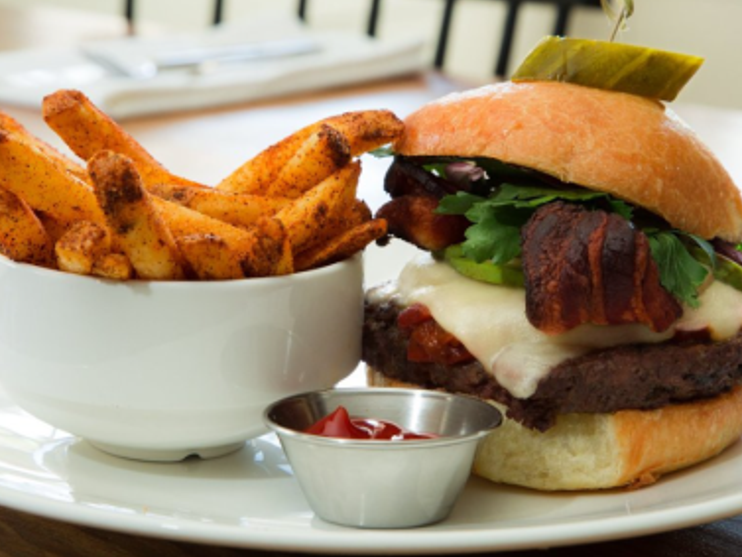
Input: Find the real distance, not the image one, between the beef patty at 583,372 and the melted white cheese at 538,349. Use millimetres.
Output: 14
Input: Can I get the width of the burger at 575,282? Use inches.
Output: 3.9
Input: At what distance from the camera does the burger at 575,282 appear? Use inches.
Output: 20.6
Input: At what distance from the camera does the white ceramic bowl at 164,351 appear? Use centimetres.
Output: 50.1
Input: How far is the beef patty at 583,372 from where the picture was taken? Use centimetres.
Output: 53.0
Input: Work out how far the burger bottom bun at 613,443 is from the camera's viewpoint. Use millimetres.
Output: 530
